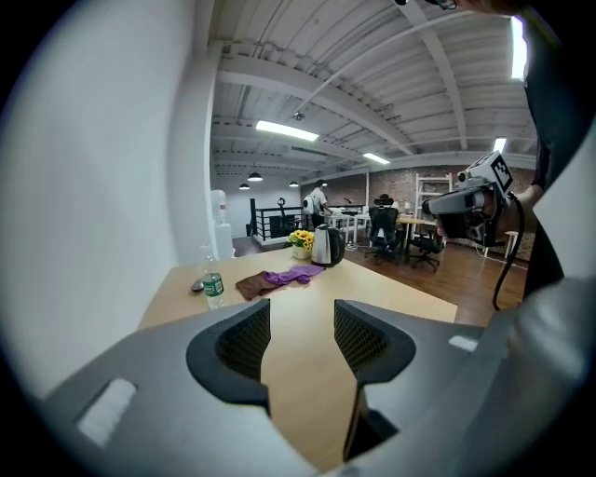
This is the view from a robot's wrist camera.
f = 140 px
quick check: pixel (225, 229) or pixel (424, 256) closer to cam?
pixel (225, 229)
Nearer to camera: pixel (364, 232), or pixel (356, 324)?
pixel (356, 324)
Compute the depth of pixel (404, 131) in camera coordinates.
8.2 ft
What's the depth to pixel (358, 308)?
0.2 ft
